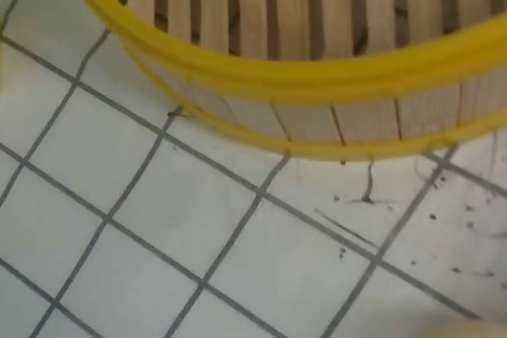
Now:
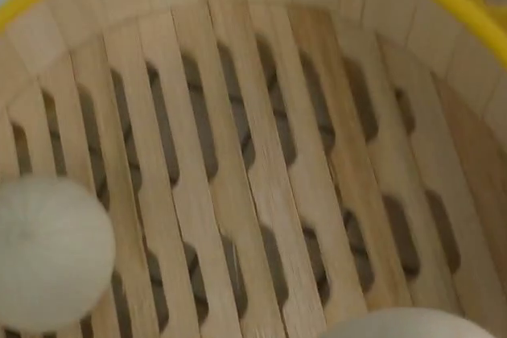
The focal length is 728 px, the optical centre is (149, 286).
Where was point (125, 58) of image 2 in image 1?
out of view
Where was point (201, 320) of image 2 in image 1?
out of view
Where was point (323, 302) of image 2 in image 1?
out of view
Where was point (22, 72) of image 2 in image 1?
out of view
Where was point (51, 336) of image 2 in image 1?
out of view
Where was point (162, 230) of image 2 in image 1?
out of view
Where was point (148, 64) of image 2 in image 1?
out of view
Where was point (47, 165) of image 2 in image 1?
out of view
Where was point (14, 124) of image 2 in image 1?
out of view
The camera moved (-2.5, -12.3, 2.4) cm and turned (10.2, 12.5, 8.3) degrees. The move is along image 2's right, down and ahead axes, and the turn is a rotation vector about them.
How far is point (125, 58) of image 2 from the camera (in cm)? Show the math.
Match in image 1: out of view, so can't triangulate
Depth ≈ 28.9 cm
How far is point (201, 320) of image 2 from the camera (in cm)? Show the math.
Match in image 1: out of view, so can't triangulate
Depth ≈ 26.1 cm
